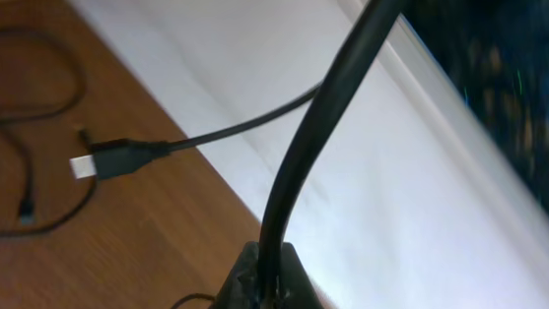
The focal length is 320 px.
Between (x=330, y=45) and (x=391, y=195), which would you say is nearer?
(x=330, y=45)

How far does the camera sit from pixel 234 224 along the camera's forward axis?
0.57 meters

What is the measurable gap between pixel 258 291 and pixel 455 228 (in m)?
0.42

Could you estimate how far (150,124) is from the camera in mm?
547

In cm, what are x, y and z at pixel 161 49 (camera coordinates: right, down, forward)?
(-17.8, -16.5, 49.8)

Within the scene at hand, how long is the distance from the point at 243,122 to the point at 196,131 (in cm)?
11.3

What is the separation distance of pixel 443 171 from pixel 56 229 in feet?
1.61

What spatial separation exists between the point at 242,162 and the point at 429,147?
293mm

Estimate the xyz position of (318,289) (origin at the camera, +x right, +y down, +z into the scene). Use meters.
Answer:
(0.087, 0.267, 0.636)

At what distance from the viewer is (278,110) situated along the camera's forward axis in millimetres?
435

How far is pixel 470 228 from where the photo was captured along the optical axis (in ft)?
1.32

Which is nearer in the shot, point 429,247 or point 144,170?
point 429,247

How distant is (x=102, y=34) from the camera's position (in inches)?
21.66

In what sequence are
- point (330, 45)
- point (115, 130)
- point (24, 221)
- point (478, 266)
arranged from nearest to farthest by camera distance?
point (330, 45)
point (24, 221)
point (478, 266)
point (115, 130)

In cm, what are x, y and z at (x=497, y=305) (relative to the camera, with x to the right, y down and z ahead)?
(30.9, 21.0, 44.4)

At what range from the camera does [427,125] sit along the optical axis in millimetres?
361

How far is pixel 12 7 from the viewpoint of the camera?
0.48 meters

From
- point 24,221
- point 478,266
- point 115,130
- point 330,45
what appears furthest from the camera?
point 115,130

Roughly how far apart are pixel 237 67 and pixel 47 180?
29.7 centimetres

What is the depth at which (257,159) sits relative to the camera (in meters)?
0.53

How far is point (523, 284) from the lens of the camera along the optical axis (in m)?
0.41

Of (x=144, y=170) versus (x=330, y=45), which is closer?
(x=330, y=45)

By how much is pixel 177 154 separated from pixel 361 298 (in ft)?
1.38
